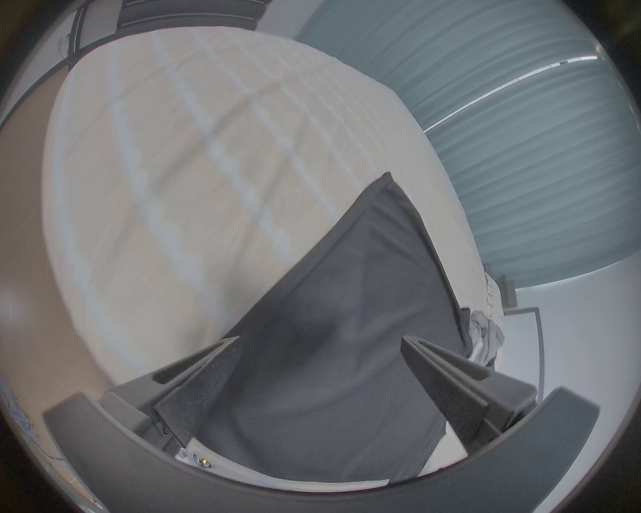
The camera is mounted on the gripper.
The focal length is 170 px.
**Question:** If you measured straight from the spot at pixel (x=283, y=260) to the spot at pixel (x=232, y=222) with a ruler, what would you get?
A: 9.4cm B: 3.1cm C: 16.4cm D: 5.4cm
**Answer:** D

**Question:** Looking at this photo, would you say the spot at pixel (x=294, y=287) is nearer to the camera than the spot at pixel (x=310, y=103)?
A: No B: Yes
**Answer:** B

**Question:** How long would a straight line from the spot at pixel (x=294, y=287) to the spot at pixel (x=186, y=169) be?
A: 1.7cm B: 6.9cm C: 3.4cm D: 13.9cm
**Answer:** D

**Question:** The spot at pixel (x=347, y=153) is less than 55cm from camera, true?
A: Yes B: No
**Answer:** A

